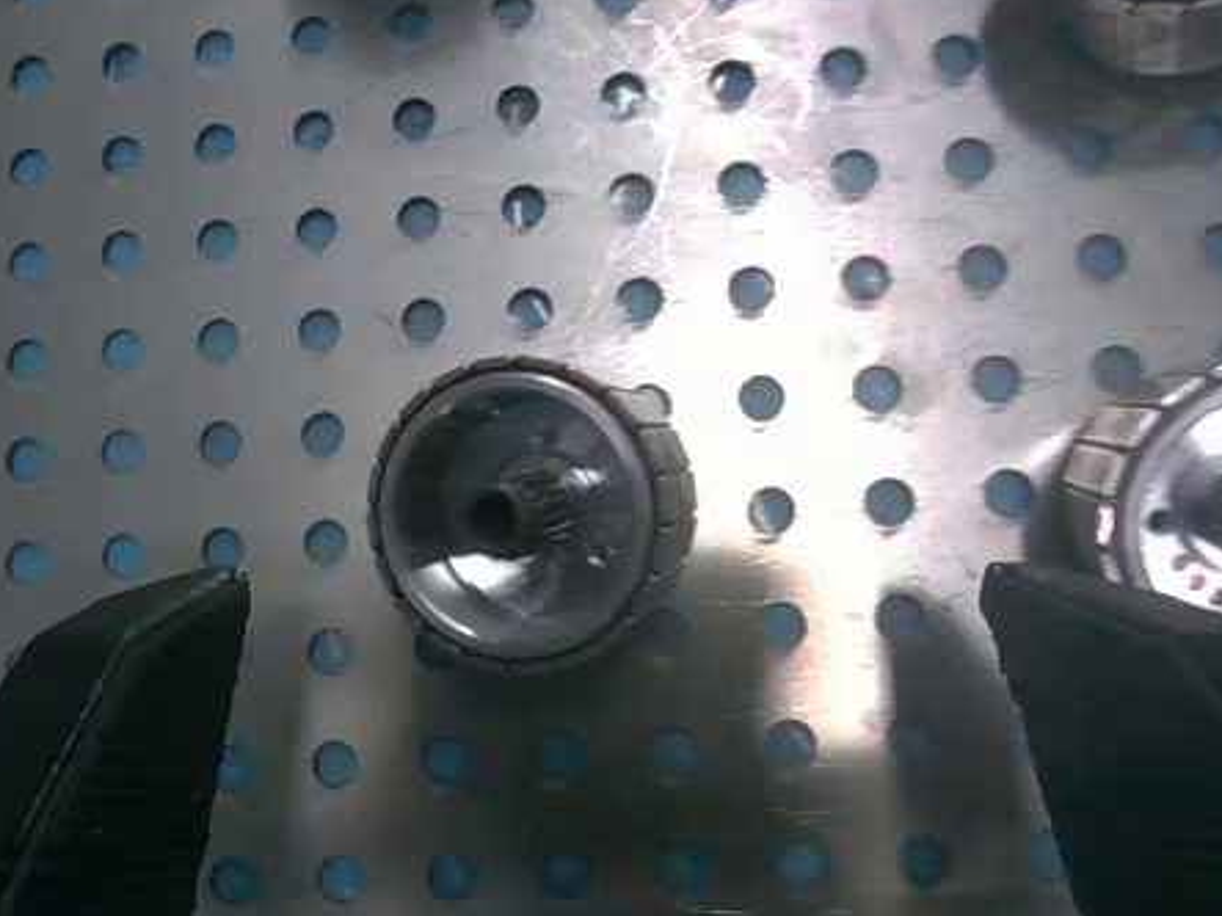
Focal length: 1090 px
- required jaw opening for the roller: 3.6 cm
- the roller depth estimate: 12.0 cm
